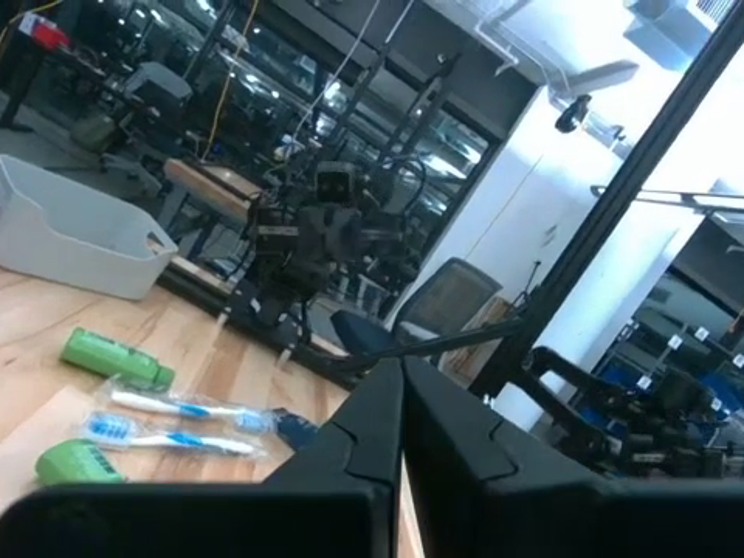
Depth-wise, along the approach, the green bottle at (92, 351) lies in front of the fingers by 29.6 centimetres.
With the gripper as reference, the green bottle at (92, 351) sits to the left.
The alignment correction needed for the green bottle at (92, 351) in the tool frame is 24.5 centimetres left and 15.0 centimetres down.
